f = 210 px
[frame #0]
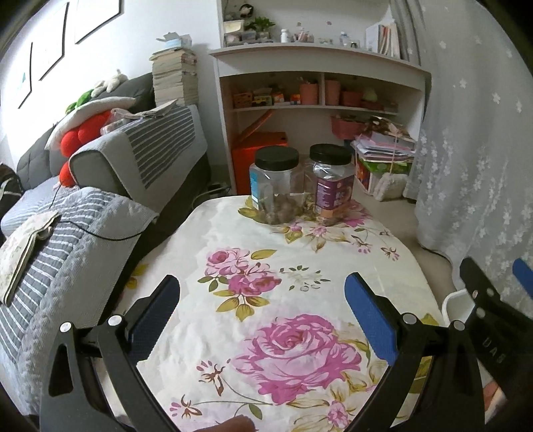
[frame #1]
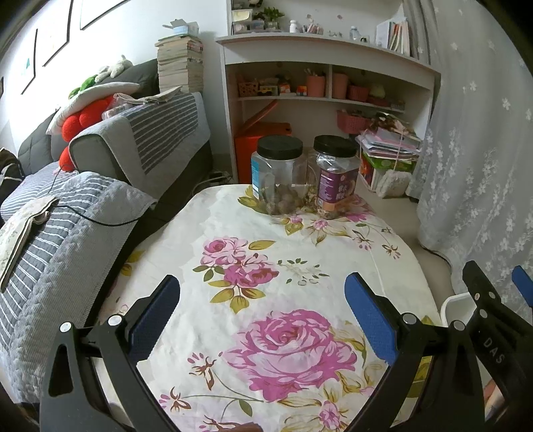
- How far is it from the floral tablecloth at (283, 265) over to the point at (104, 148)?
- It comes to 0.529 meters.
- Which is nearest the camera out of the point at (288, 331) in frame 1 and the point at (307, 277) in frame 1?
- The point at (288, 331) in frame 1, it seems.
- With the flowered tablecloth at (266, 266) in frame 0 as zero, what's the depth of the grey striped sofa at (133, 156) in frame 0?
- My estimate is 0.135 meters.
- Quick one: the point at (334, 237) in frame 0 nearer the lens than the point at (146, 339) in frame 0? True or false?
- False.
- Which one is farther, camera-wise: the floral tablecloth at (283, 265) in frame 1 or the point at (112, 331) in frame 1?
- I think the floral tablecloth at (283, 265) in frame 1.
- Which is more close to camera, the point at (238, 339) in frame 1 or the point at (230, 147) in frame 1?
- the point at (238, 339) in frame 1
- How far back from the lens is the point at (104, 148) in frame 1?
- Roughly 0.398 meters from the viewpoint.
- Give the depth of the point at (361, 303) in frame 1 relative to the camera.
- The camera is 0.087 meters from the point at (361, 303) in frame 1.
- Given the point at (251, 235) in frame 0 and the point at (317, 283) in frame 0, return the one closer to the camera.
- The point at (317, 283) in frame 0 is nearer the lens.
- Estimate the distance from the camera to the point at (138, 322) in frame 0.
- The depth is 0.065 meters.
